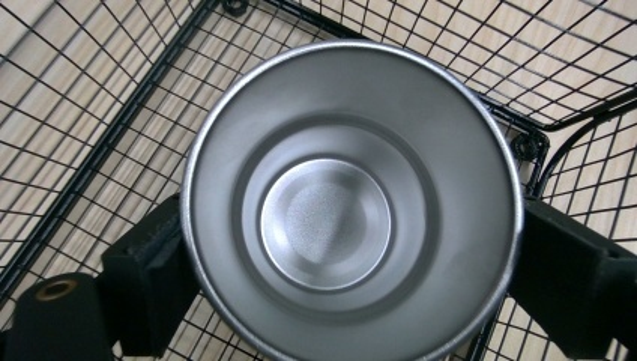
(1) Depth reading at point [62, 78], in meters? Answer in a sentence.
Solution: The distance from the camera to point [62, 78] is 0.172 metres.
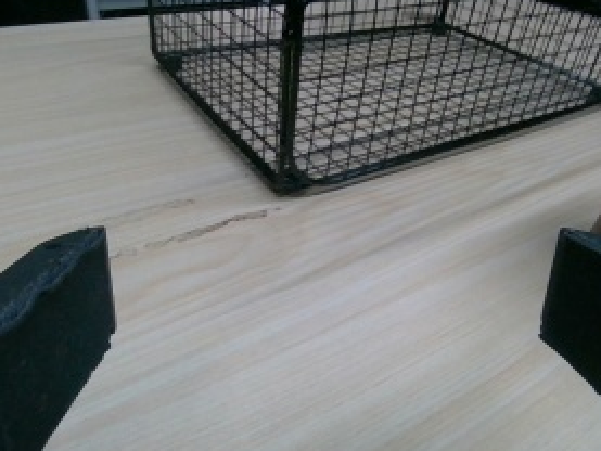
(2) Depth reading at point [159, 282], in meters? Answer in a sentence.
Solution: The distance from the camera to point [159, 282] is 0.193 metres.
